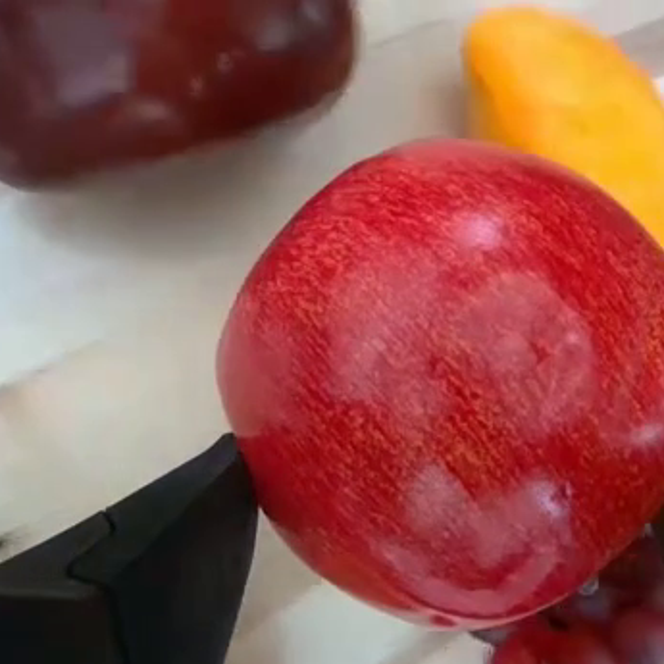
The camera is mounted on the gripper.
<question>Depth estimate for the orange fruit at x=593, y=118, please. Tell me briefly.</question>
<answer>Approximately 6.4 in.</answer>
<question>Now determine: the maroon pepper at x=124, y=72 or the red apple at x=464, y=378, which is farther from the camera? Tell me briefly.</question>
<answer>The maroon pepper, by depth.</answer>
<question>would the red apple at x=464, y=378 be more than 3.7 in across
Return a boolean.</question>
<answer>false</answer>
